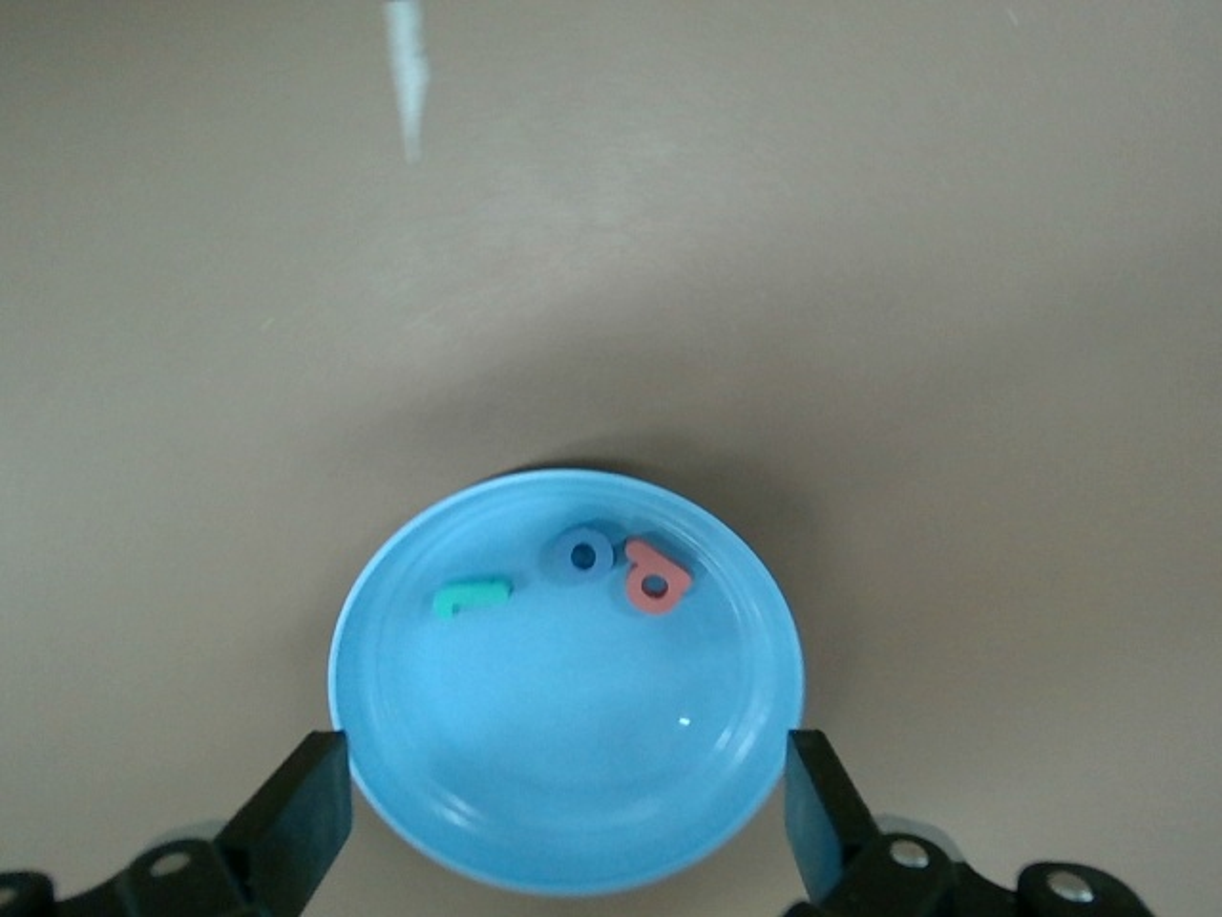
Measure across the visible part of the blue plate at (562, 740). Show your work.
Physical span ≈ 19.5 cm
Opposite edges: (329, 682), (800, 682)
Apparent span = 800 − 329 = 471 px
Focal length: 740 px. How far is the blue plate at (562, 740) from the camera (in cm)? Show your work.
Depth = focal length × physical span ÷ apparent span = 740 × 19.5 ÷ 471 = 30.6 cm
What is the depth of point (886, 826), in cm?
35.3
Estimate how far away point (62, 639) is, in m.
0.318
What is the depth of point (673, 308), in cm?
29.7
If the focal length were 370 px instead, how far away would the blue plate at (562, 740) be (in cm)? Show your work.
Depth = focal length × physical span ÷ apparent span = 370 × 19.5 ÷ 471 = 15.3 cm
